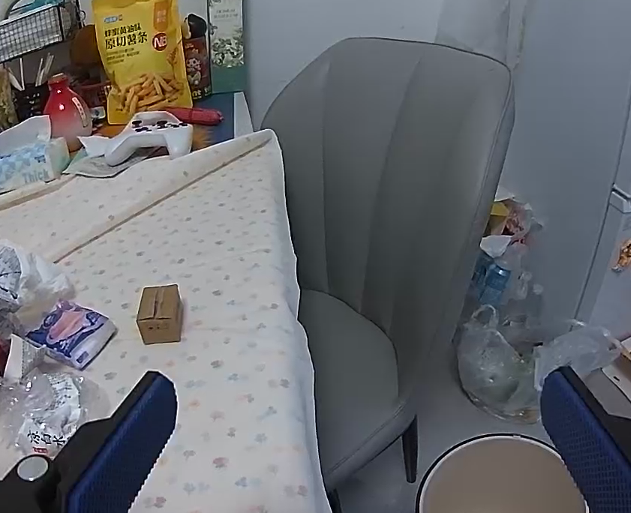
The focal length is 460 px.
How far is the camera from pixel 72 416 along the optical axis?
28.2 centimetres

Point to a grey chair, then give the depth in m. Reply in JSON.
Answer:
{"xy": [394, 190], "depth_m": 0.697}

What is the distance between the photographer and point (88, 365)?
13.39 inches

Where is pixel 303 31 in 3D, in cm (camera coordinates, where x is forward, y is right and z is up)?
(105.9, -3.9, 56.3)

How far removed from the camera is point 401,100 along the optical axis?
2.247 ft

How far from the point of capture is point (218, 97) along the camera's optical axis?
40.14 inches

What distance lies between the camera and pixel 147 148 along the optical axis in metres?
0.745

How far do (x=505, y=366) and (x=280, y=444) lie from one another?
0.909 metres

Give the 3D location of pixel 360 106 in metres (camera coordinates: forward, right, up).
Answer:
(0.729, 0.072, 0.248)

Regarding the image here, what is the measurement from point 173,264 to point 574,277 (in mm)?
1006

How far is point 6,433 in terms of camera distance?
0.279 metres

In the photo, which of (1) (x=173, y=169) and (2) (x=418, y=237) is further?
(2) (x=418, y=237)

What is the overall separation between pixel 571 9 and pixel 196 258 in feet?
3.217

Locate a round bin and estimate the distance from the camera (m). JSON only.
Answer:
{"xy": [503, 511], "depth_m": 0.665}

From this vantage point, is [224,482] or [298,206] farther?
[298,206]

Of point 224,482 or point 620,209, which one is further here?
point 620,209

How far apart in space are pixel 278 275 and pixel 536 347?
31.93 inches

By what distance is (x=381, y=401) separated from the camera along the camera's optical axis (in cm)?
65.6

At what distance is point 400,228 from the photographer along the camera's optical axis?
0.691 metres
